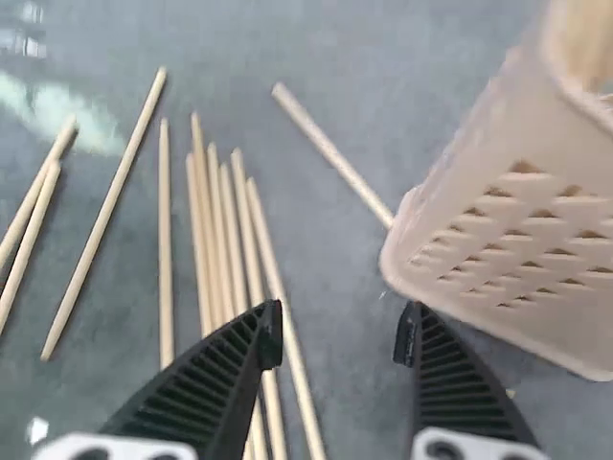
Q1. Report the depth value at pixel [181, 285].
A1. 24 cm

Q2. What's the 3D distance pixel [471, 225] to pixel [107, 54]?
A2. 26 cm

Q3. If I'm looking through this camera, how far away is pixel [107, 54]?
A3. 29 cm

